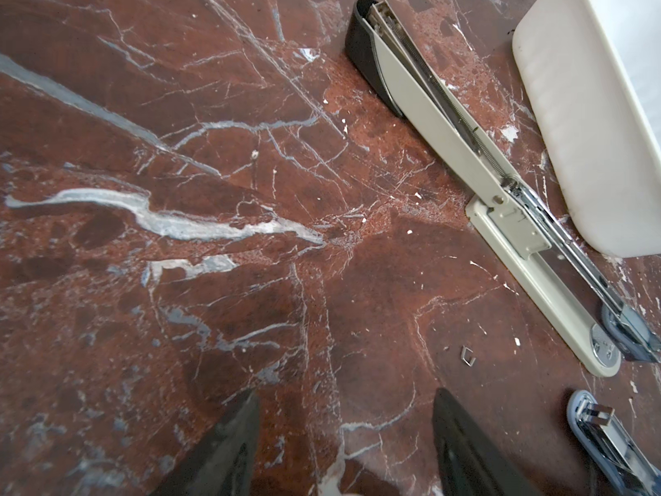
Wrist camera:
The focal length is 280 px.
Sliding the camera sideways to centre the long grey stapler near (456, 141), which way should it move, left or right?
right
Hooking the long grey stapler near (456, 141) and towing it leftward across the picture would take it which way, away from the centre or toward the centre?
toward the centre
